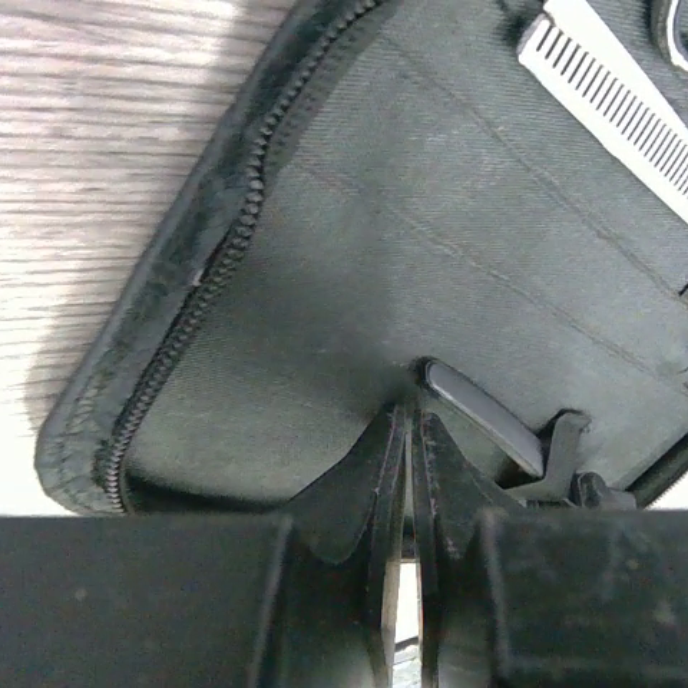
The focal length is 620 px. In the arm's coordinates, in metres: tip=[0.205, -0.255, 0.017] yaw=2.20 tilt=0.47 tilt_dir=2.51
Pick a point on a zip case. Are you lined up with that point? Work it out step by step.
Zip case: pixel (556, 214)
Spot straight below the gripper: (398, 414)
Error right in the image ≈ 0.034 m
Error up in the image ≈ 0.048 m
Image right, in the arm's axes = (cos(yaw), sin(yaw)) = (cos(2.20), sin(2.20)) = (-0.589, 0.808)
Image up, in the arm's axes = (-sin(yaw), cos(yaw)) = (-0.808, -0.589)
Move = error right × image right + error up × image up = 0.034 × (-0.589, 0.808) + 0.048 × (-0.808, -0.589) = (-0.059, -0.001) m
Target = tip + move = (0.205, -0.255) + (-0.059, -0.001) = (0.146, -0.256) m
Distance to move = √((-0.059)² + (-0.001)²) = 0.059 m
Lined up (within 0.02 m)? 0.059 ≥ 0.02, so no
